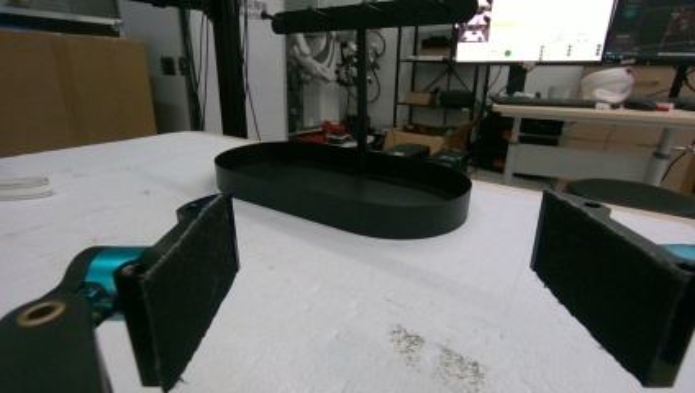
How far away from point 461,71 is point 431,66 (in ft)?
0.881

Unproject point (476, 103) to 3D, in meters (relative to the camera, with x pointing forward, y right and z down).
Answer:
(2.951, 1.073, -0.766)

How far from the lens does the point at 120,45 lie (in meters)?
1.420

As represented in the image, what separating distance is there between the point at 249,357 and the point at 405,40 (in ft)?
11.224

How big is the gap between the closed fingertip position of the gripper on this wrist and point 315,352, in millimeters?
95

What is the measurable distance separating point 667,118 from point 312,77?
7.849ft

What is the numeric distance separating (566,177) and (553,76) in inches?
56.66

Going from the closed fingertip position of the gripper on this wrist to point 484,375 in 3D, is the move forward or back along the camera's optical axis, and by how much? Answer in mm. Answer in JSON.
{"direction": "forward", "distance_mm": 49}

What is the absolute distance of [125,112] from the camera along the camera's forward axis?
1468 millimetres

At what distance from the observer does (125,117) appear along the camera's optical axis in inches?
57.93

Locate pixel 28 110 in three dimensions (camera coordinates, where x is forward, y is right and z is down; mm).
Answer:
(1211, -1089, -293)

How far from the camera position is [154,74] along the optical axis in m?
1.918

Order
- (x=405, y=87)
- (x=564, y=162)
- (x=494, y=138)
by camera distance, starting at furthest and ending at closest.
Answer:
(x=405, y=87), (x=494, y=138), (x=564, y=162)

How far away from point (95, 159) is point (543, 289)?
0.583 meters

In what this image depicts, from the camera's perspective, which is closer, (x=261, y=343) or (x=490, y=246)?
(x=261, y=343)

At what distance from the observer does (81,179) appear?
1.403 ft

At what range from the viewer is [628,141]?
7.383 feet

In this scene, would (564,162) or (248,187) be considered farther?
(564,162)

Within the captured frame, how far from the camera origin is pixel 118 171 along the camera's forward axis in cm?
46.5

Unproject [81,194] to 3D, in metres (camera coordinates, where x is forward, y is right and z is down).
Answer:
(0.379, -0.285, -0.002)

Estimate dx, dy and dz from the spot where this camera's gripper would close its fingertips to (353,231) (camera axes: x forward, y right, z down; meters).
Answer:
(0.188, -0.004, 0.023)

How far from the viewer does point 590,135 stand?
92.74 inches

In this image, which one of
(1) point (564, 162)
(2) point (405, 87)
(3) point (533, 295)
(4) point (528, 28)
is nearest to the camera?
(3) point (533, 295)

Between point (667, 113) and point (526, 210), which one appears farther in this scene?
point (667, 113)

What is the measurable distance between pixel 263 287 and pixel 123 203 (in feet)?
0.722

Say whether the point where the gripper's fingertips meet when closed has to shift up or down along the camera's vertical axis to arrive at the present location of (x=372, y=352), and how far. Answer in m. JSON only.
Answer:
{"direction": "down", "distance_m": 0.070}

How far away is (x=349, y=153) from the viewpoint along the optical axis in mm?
460
